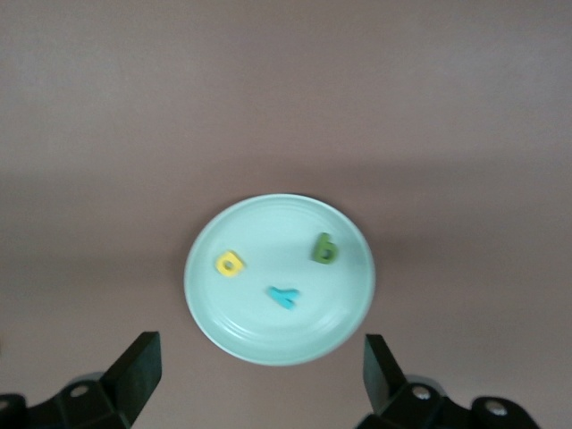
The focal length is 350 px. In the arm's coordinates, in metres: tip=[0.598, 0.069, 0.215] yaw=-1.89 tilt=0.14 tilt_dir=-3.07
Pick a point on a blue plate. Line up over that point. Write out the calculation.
Blue plate: pixel (281, 272)
Where the gripper would land: (265, 224)
Error right in the picture ≈ 0.015 m
Error up in the picture ≈ -0.056 m
Picture right, in the arm's axes = (cos(yaw), sin(yaw)) = (cos(-1.89), sin(-1.89)) = (-0.314, -0.949)
Picture up, in the arm's axes = (-sin(yaw), cos(yaw)) = (0.949, -0.314)
Move = error right * picture right + error up * picture up = 0.015 * (-0.314, -0.949) + (-0.056) * (0.949, -0.314) = (-0.058, 0.003) m
New position = tip + move = (0.598, 0.069) + (-0.058, 0.003) = (0.540, 0.072) m
Distance to move = sqrt((-0.058)^2 + 0.003^2) = 0.058 m
Already lined up (within 0.02 m)? 0.058 >= 0.02, so no
